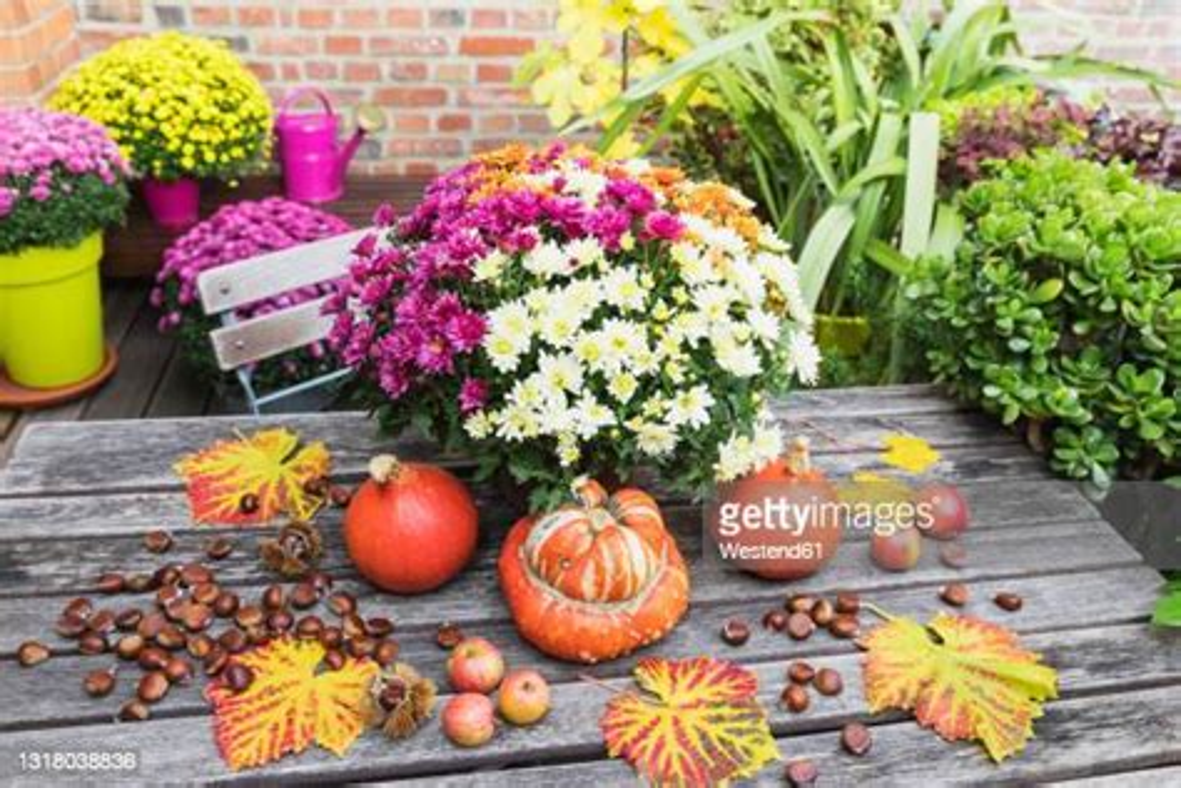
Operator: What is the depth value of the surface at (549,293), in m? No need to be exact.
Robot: 1.35 m
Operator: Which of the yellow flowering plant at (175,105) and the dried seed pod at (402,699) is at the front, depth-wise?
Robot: the dried seed pod
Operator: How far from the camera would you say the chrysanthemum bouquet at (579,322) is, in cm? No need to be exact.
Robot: 133 cm
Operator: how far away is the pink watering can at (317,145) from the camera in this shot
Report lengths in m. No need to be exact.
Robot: 2.84 m
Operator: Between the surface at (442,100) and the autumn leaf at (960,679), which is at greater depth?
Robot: the surface at (442,100)
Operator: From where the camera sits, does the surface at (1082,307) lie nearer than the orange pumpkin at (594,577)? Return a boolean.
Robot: false
